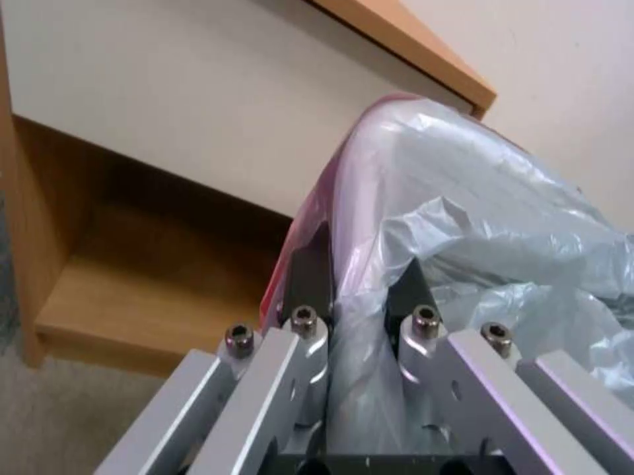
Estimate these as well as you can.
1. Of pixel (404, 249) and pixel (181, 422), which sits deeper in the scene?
Of pixel (404, 249) and pixel (181, 422), the one with the larger depth is pixel (404, 249).
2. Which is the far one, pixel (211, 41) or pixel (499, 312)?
When pixel (211, 41) and pixel (499, 312) are compared by camera distance, the farther is pixel (211, 41).
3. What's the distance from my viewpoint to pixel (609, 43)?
Along the camera's viewing axis, pixel (609, 43) is 62.9 centimeters out.
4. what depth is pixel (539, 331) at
The camera is separated from pixel (539, 331) by 14.7 centimeters.
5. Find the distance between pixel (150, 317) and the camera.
Pixel (150, 317) lies at roughly 45.1 centimeters from the camera.
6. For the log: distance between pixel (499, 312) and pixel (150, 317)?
In the real scene, pixel (499, 312) and pixel (150, 317) are separated by 44.5 centimeters, point to point.
